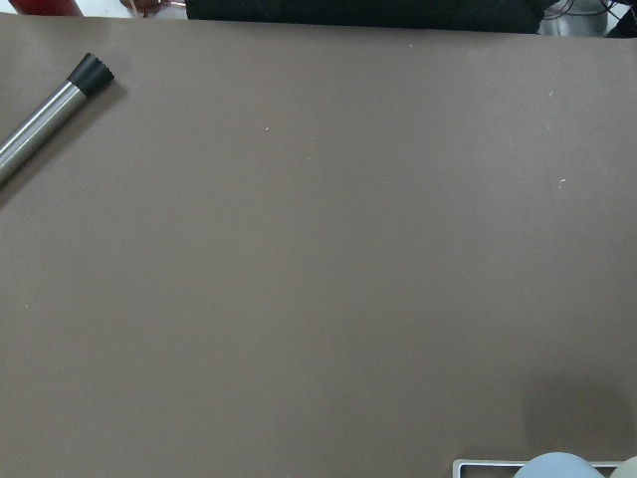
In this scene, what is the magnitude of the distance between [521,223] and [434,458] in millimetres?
236

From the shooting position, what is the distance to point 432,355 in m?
0.420

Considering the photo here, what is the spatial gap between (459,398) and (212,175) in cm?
30.8

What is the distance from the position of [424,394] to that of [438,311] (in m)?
0.076

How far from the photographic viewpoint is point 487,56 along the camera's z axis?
1.657 feet

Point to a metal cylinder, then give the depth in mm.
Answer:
(39, 124), 438 mm

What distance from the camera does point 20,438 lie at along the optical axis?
0.378 meters

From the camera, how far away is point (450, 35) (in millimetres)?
509

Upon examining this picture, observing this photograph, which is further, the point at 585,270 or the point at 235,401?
the point at 585,270

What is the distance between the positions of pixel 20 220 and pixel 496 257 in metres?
0.447

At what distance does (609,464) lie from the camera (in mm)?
400

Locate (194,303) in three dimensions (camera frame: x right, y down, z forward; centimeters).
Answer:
(-11.2, 5.5, 41.7)

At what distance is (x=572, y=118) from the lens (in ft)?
1.615

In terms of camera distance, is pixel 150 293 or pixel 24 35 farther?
pixel 24 35

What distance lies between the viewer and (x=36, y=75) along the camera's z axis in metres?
0.462

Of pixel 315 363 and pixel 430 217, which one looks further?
pixel 430 217

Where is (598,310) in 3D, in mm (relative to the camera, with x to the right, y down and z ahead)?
(267, 65, 442)

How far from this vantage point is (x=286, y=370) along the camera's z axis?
1.337 feet
